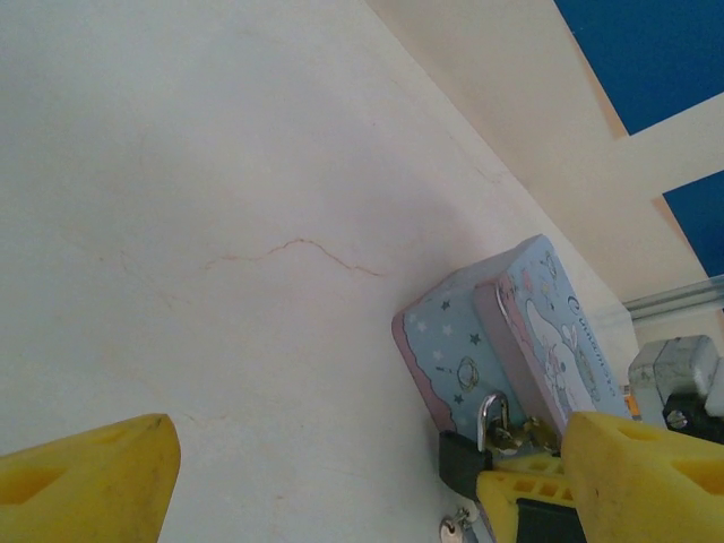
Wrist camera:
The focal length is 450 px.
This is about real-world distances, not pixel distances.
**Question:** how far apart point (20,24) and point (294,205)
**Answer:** 0.140 m

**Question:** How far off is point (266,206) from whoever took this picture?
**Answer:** 0.240 m

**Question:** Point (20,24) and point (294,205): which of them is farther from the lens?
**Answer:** Point (294,205)

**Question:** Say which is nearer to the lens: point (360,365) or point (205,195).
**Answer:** Point (205,195)

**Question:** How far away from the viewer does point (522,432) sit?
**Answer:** 0.242 m

